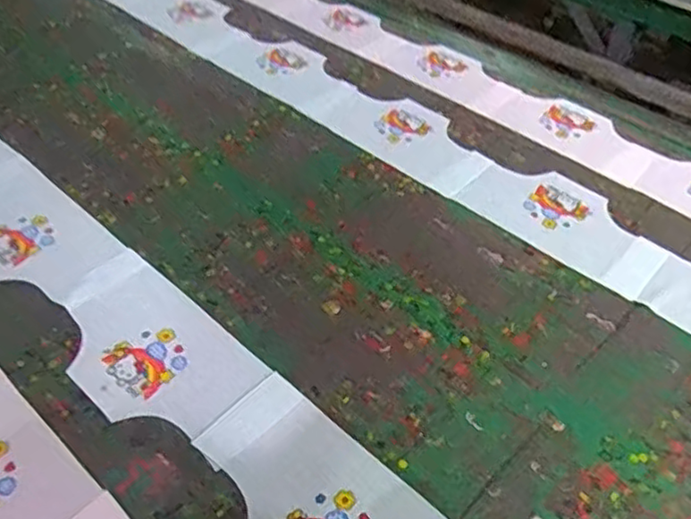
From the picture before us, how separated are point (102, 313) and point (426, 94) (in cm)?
60.7

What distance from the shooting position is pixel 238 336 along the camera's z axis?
72.4 cm

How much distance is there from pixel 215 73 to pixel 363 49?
0.263 metres

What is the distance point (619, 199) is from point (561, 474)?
430 mm

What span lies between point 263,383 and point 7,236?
0.385 metres

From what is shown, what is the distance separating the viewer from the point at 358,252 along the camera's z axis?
2.661 feet

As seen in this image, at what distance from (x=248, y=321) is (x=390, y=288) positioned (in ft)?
0.554

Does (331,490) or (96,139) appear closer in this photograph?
(331,490)

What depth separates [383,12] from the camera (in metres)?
1.240

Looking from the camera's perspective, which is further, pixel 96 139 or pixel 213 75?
pixel 213 75

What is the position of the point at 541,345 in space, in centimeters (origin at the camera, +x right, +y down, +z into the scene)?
(21.7, 9.6, 72.7)

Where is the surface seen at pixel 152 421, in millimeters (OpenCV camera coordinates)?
(-190, 160, 642)

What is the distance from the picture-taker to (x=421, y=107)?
1.031m

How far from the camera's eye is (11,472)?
0.605m

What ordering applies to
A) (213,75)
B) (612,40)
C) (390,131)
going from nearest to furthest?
(390,131) < (213,75) < (612,40)

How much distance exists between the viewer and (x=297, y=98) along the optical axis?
105.8 cm

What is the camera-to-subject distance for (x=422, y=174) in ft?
3.049

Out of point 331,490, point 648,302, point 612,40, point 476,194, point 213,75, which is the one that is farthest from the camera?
point 612,40

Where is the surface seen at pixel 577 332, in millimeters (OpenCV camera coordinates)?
(262, 83, 743)

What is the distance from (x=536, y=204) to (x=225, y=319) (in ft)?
1.450

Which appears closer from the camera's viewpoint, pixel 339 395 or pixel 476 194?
pixel 339 395

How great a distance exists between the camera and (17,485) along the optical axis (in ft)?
1.959

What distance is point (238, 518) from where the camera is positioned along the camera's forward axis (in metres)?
0.587
